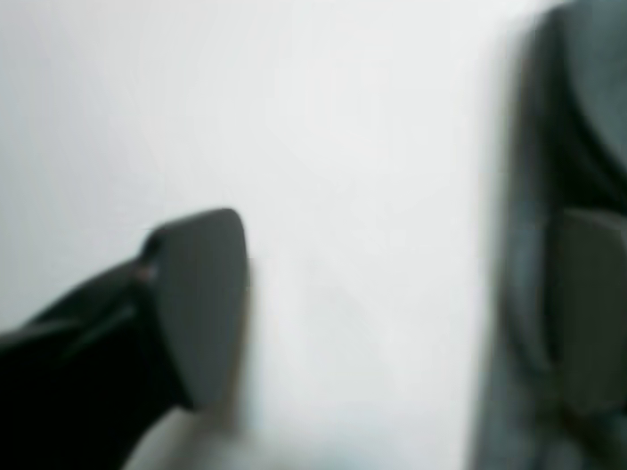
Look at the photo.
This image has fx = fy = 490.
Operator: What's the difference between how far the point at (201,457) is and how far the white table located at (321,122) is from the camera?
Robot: by 3.1 centimeters
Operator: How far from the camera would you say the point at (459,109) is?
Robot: Its depth is about 11.8 centimeters.
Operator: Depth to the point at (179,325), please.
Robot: I'd estimate 8.3 centimeters.
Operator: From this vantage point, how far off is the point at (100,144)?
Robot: 15.4 centimeters or so.
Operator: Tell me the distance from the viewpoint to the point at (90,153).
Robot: It's roughly 15.6 centimeters from the lens.
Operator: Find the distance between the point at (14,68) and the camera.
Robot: I'd estimate 15.9 centimeters.
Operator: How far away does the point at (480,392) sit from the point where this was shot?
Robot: Estimated at 12.6 centimeters.
